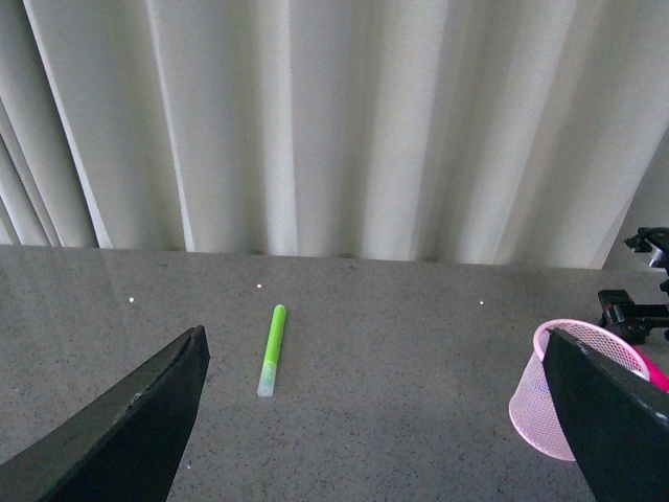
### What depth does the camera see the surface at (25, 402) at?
Roughly 40.8 centimeters.

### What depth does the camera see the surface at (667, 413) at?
Roughly 7.1 centimeters.

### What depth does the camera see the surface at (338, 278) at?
Roughly 61.9 centimeters.

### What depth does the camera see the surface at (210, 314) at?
Roughly 53.3 centimeters.

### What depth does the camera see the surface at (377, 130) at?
Roughly 56.9 centimeters.

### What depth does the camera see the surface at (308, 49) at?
Roughly 49.2 centimeters.

